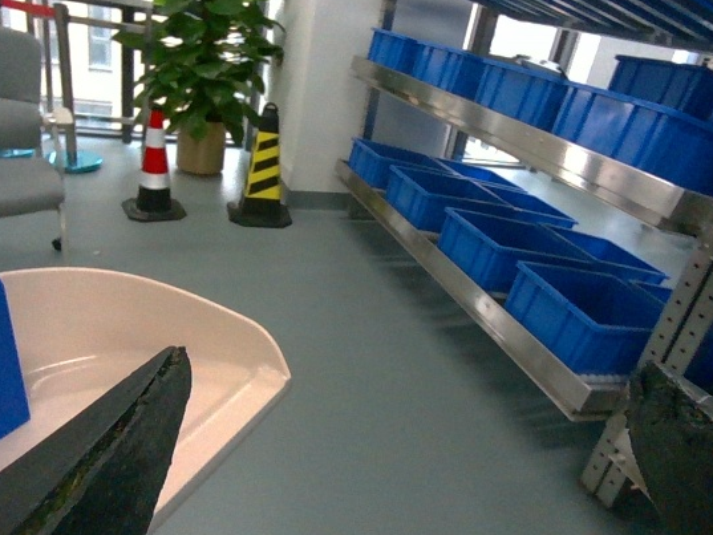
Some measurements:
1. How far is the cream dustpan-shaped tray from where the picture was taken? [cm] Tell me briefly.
Somewhere near 31.7 cm.
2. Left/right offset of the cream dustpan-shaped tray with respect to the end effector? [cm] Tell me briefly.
From here, 17.3 cm left.
